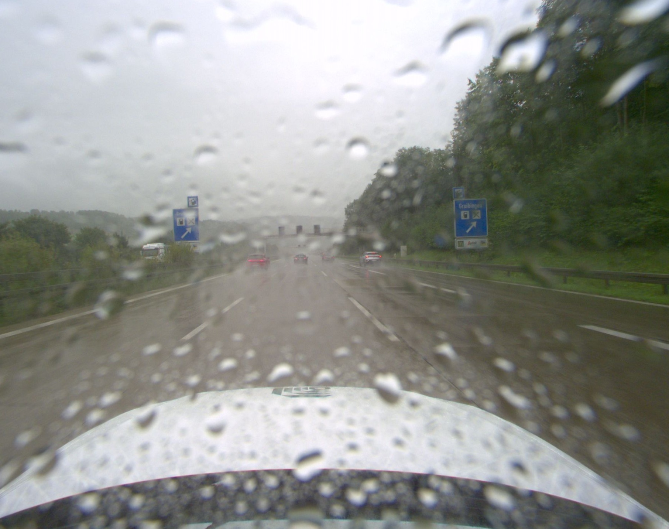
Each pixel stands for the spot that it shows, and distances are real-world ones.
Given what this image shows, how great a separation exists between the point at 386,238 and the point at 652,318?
4986 centimetres

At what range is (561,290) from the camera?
46.6 feet

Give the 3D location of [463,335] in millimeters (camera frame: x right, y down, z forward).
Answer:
(2253, 1250, 6770)

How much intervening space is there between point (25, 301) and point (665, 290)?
19.9 m

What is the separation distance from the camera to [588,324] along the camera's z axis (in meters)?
7.71

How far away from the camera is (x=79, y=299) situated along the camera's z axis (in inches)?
422

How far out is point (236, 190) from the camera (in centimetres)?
2693

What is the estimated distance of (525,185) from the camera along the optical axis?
30.9 metres

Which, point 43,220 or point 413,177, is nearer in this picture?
point 413,177

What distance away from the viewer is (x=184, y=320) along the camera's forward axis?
26.4m

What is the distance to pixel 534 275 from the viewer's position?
20.6 m

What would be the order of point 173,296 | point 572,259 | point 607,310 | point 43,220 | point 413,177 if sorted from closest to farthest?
1. point 607,310
2. point 572,259
3. point 173,296
4. point 413,177
5. point 43,220

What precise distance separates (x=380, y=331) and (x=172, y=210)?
23.3 m

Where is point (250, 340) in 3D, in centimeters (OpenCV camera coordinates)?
(-152, 131, 627)

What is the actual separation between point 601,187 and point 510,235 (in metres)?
8.56

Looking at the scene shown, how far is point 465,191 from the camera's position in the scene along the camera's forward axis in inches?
1083

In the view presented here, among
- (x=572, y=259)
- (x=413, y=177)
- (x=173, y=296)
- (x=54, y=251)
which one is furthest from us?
(x=413, y=177)

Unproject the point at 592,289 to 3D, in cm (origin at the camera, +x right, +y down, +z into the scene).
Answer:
(886, 83, 1362)

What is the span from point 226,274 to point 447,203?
17216 millimetres

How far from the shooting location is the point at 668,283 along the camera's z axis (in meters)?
11.3

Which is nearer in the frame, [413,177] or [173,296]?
[173,296]

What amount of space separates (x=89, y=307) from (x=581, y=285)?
1754cm
